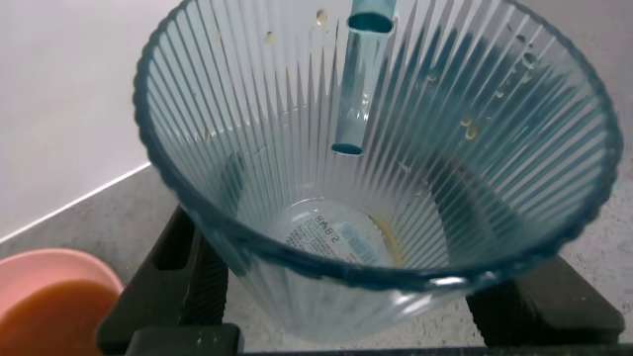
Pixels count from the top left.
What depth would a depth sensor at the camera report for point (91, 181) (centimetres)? about 33.0 centimeters
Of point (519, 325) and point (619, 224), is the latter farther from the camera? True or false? true
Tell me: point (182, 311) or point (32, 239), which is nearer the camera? point (182, 311)
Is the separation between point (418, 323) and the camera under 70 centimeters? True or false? true
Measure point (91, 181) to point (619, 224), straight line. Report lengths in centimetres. about 57.4 centimeters
